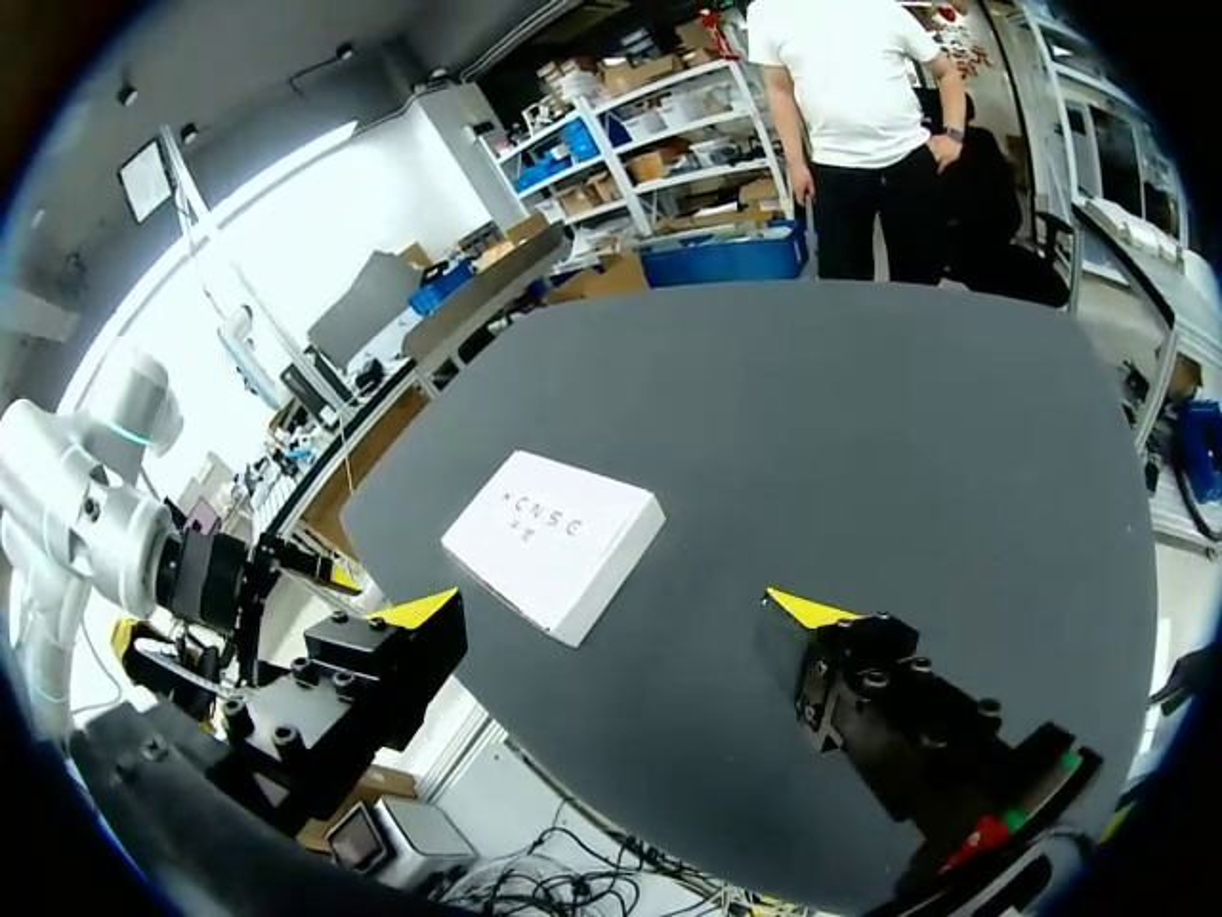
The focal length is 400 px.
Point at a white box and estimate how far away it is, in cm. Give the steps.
Position in the image: (554, 535)
Edge pixels: (504, 599), (595, 474)
Span in the image = sqrt((595 - 504)^2 + (599 - 474)^2) = 155 px
Physical span: about 13.6 cm
Distance from the camera = focal length * physical span / span in the image = 400 * 13.6 / 155 = 35.1 cm
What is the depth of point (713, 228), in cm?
230.9
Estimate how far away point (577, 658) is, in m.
0.292
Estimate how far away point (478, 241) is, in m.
3.092
